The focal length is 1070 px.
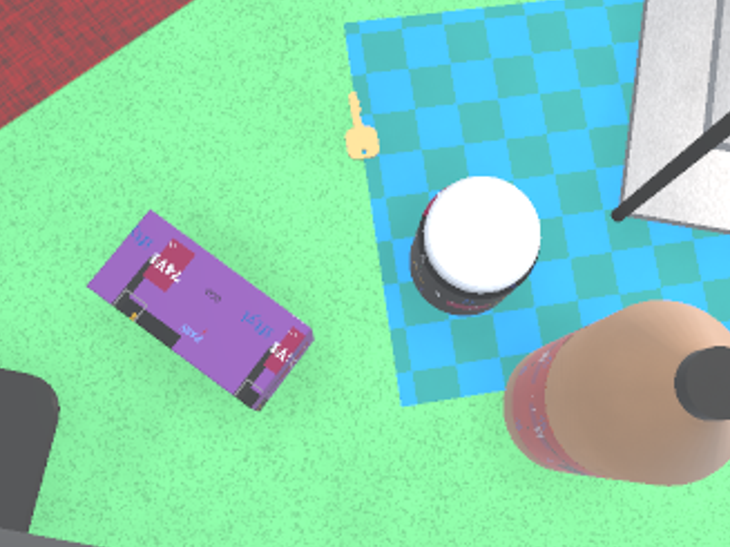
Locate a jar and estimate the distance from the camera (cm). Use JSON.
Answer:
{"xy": [474, 246], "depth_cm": 63.5}

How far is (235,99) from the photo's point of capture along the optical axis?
30.09 inches

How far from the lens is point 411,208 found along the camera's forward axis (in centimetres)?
75.4

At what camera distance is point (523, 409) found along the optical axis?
652 millimetres

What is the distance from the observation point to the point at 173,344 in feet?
2.170

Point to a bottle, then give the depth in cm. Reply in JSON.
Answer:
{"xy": [635, 398], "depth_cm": 46.9}

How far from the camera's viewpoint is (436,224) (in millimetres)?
637

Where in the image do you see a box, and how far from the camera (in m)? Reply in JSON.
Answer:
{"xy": [202, 311], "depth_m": 0.665}

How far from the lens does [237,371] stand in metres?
0.660

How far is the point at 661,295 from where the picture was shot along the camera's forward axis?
74.9 centimetres

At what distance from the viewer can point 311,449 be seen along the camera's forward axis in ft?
2.391
